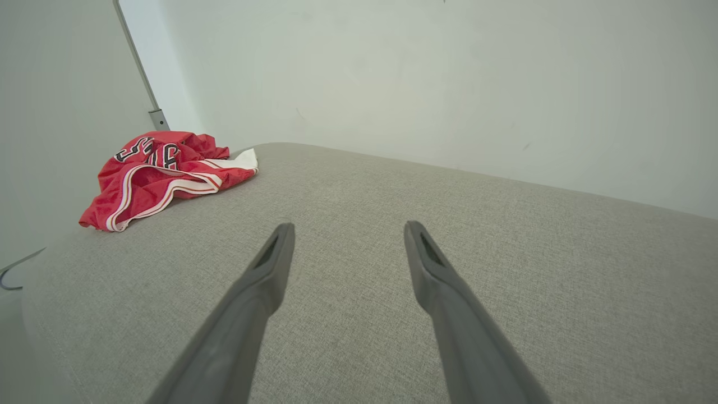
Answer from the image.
From where the camera is, is point (x=602, y=138) the more distant one compared to point (x=109, y=235)? Answer yes or no.
Yes
I'd like the distance from the camera to point (x=305, y=361). Round it. Tell me briefly.
From the viewpoint of this photo, point (x=305, y=361) is 19 cm away.
Which object, point (x=82, y=65) or point (x=341, y=220), has more distance to the camera? Tell me briefly.
Seen from the camera, of point (x=82, y=65) and point (x=341, y=220) the further one is point (x=82, y=65).
For this image, determine the depth of point (x=460, y=309). Round it. Tell me briefly.
Relative to the camera, point (x=460, y=309) sits at a depth of 7 cm.
Please tell me the depth of point (x=235, y=110) as seen from the camera. Round it. Tell me briefly.
The range from the camera to point (x=235, y=110) is 93 cm.
Length of the straight line joining point (x=341, y=220) and point (x=460, y=309)? Round it. Tell me briefly.
distance from point (x=341, y=220) to point (x=460, y=309) is roughly 24 cm
